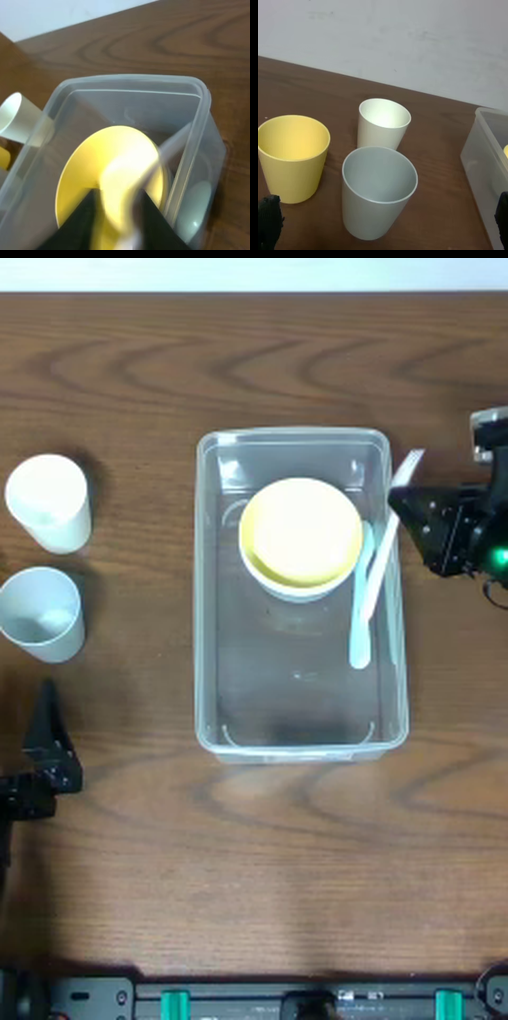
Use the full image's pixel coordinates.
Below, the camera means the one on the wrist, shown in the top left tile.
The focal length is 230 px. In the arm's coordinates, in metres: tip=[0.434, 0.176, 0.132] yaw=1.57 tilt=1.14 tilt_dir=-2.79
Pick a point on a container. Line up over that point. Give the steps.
Container: pixel (201, 118)
Where the gripper would land: (216, 240)
Error right in the picture ≈ 0.033 m (measured in the arm's xy plane; from this camera angle, the point appears left of the landing spot)
Error up in the picture ≈ 0.056 m
Picture right, in the arm's axes = (cos(yaw), sin(yaw)) = (cos(1.57), sin(1.57)) = (0.001, 1.000)
Picture up, in the arm's axes = (-sin(yaw), cos(yaw)) = (-1.000, 0.001)
Move = error right × picture right + error up × picture up = 0.033 × (0.001, 1.000) + 0.056 × (-1.000, 0.001) = (-0.056, 0.033) m
New position = tip + move = (0.434, 0.176) + (-0.056, 0.033) = (0.378, 0.209) m
Length of the move = √((-0.056)² + 0.033²) = 0.065 m
Lined up already (within 0.02 m)? 0.065 ≥ 0.02, so no
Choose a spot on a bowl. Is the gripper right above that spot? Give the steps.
Bowl: pixel (91, 174)
Where the gripper would land: (216, 240)
Error right in the picture ≈ -0.105 m
Error up in the picture ≈ 0.068 m
Picture right, in the arm's axes = (cos(yaw), sin(yaw)) = (cos(1.57), sin(1.57)) = (0.001, 1.000)
Picture up, in the arm's axes = (-sin(yaw), cos(yaw)) = (-1.000, 0.001)
Move = error right × picture right + error up × picture up = -0.105 × (0.001, 1.000) + 0.068 × (-1.000, 0.001) = (-0.068, -0.105) m
New position = tip + move = (0.434, 0.176) + (-0.068, -0.105) = (0.366, 0.071) m
Length of the move = √((-0.068)² + (-0.105)²) = 0.125 m
Lined up (within 0.02 m)? 0.125 ≥ 0.02, so no
